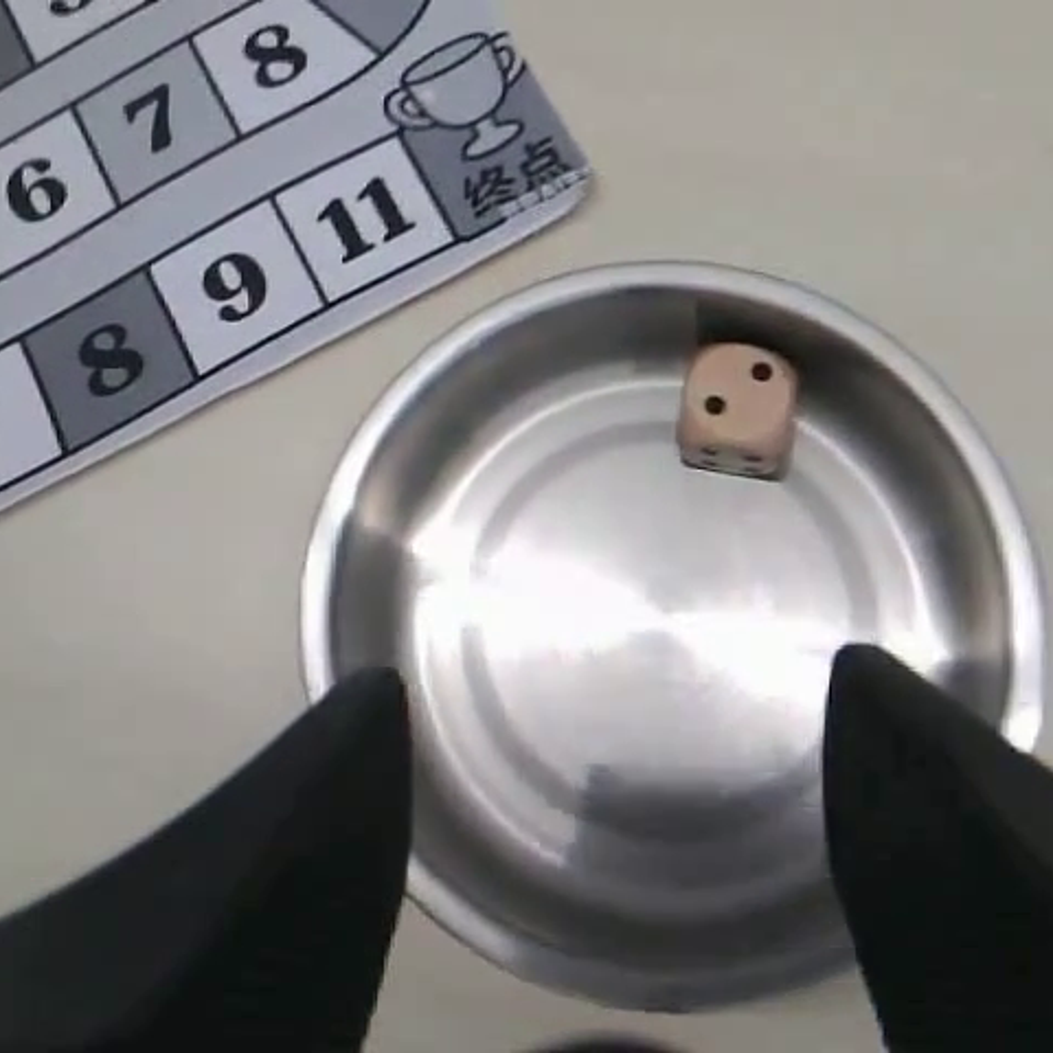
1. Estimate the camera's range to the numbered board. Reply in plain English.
I'd estimate 34.9 cm.
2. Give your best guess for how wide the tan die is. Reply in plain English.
Something like 3.0 cm.
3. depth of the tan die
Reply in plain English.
About 28.3 cm from the camera.
